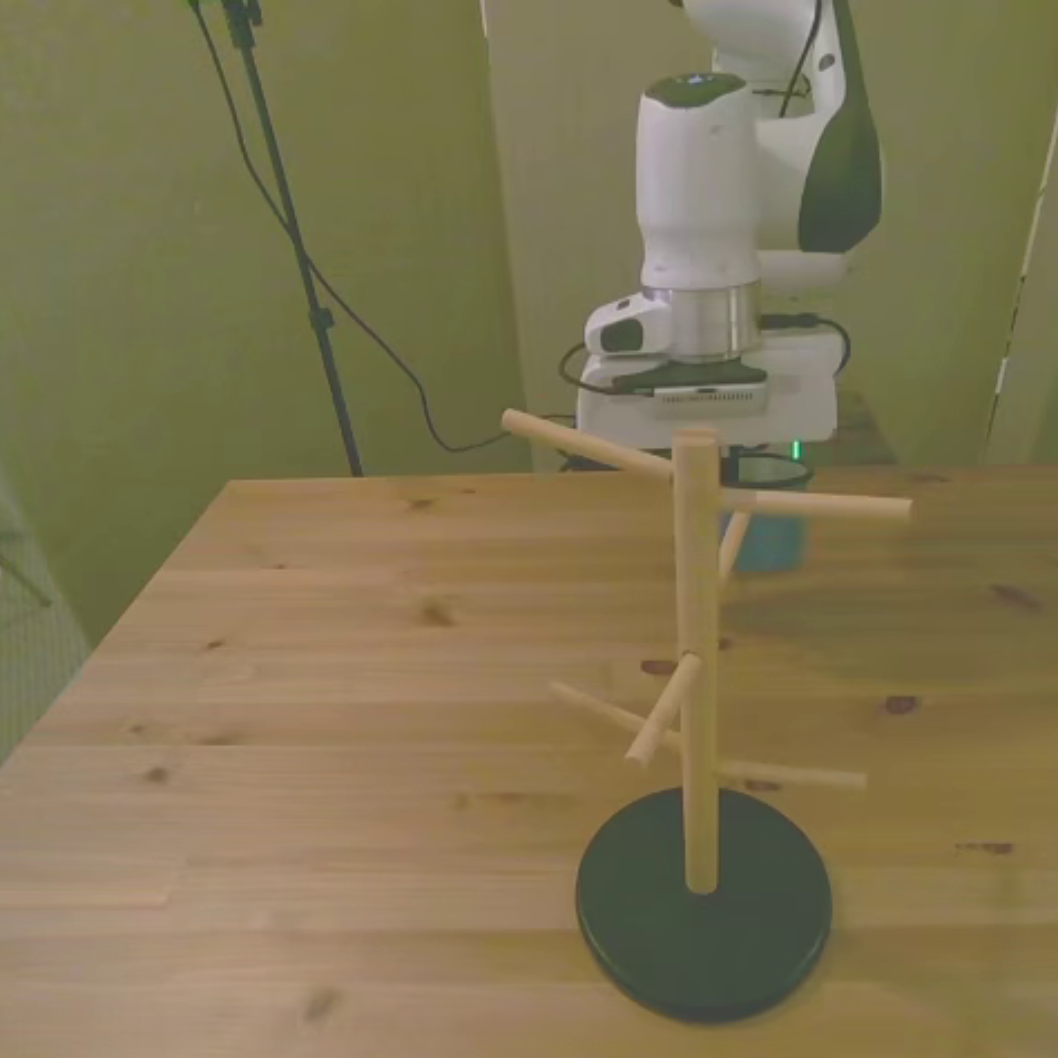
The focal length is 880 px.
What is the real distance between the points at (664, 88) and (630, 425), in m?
0.231
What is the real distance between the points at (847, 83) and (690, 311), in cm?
22.9
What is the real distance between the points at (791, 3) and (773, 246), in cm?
20.5
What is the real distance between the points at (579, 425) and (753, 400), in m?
0.133
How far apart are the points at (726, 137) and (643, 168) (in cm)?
5.8
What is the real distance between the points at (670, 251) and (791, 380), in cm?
13.4
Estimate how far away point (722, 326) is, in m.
0.611
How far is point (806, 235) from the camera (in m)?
0.655
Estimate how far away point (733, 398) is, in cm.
65.9
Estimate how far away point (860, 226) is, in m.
0.647
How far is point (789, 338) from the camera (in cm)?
65.0
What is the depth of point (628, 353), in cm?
63.3
